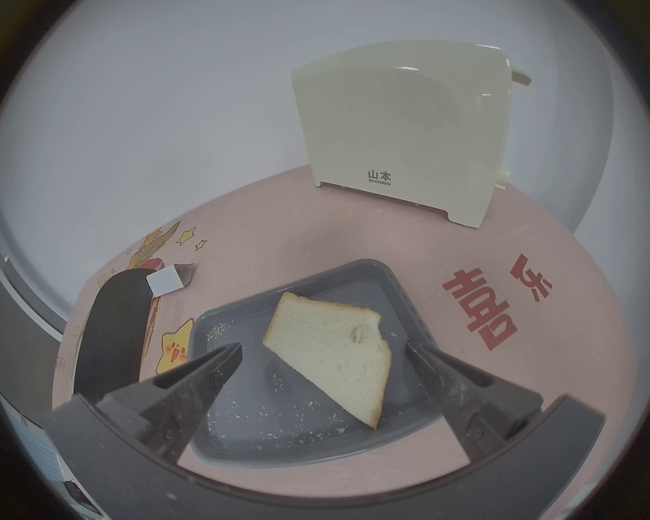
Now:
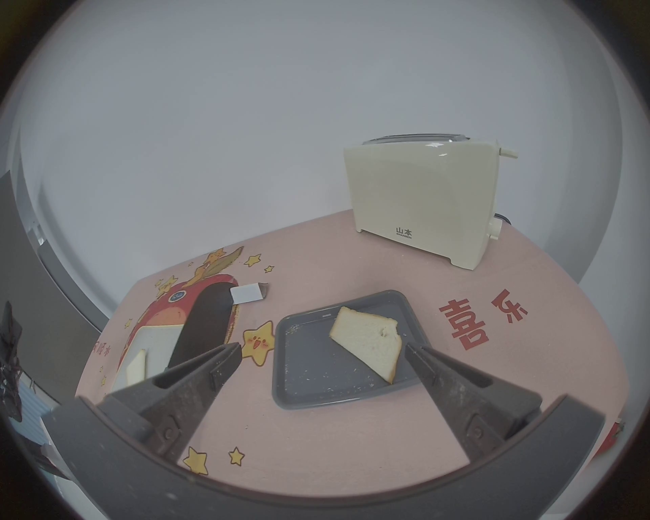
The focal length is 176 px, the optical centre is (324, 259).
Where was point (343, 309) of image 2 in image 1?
[286, 296]
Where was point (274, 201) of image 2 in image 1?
[212, 161]
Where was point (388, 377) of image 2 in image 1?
[370, 419]
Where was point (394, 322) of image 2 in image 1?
[375, 316]
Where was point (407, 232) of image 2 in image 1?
[385, 175]
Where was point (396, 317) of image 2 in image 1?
[378, 306]
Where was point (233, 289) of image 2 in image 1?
[149, 277]
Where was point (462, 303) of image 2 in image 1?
[473, 275]
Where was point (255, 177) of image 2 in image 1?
[187, 132]
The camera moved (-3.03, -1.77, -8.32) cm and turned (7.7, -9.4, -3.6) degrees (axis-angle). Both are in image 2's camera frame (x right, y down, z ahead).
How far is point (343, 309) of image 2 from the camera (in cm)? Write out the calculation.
In image 1: (286, 296)
Lens distortion: small
With the camera's turn undone = (286, 296) rotated by (-7.7, 9.4, 3.6) degrees = (312, 319)
Disparity in x = 312 - 343 = -31 px
Pixels from centre = 312 - 324 = -12 px
Depth = (focal length * move right - pixels from centre * move ahead) / disparity = (176 * (-3.03) - (-12) * (-8.32)) / (-31) = (-533.28 - 99.84) / (-31) = -633.12 / (-31) = 20.4 cm
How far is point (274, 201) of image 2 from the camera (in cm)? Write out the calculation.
In image 1: (212, 161)
Lens distortion: too large to triangulate
Estimated depth: about 40.6 cm
